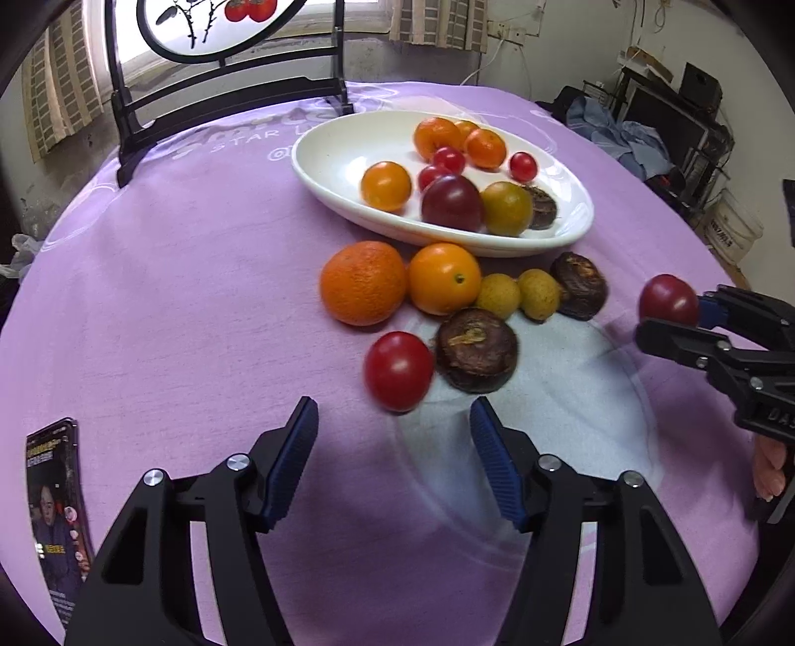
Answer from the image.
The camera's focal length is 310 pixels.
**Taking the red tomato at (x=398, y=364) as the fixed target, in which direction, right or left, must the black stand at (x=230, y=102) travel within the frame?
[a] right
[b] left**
[a] right

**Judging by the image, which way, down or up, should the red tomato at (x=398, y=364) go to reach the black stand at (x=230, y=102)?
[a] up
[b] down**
[a] up

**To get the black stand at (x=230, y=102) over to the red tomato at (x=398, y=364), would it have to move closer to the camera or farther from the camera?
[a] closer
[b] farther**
[a] closer

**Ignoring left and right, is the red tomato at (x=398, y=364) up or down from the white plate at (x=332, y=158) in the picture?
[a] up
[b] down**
[b] down

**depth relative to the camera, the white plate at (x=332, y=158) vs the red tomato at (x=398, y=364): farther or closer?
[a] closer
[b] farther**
[b] farther

